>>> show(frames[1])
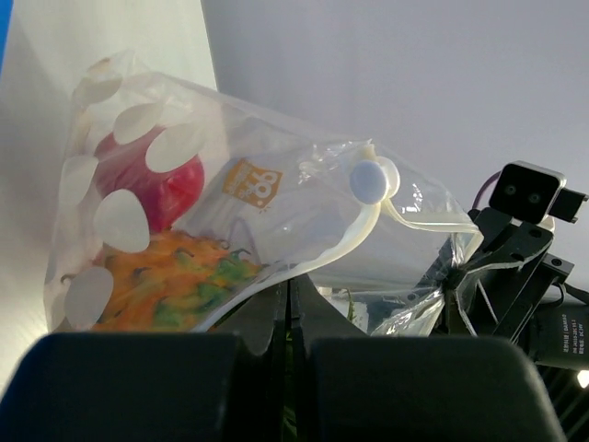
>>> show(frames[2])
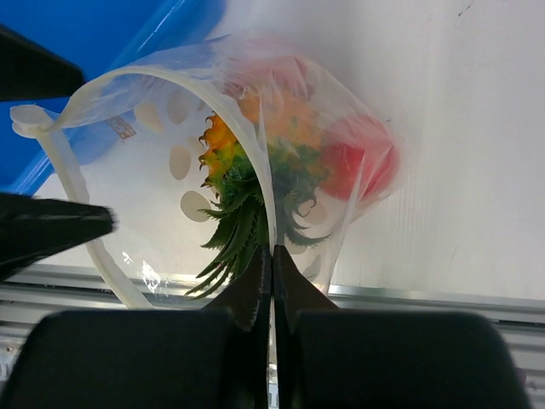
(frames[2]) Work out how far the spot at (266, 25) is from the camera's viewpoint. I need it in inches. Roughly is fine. Roughly 14 inches
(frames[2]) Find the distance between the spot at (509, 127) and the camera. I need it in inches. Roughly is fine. Roughly 13 inches
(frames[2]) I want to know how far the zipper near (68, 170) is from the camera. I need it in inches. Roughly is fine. Roughly 7 inches
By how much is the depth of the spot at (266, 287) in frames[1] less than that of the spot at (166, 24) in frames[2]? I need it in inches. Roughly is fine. 5 inches
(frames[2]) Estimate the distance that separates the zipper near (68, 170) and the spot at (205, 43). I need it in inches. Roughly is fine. Roughly 9 inches
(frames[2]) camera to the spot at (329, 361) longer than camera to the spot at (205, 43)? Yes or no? No
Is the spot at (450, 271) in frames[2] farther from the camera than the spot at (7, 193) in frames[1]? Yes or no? Yes
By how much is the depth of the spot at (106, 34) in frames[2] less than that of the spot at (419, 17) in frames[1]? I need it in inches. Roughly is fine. 7 inches
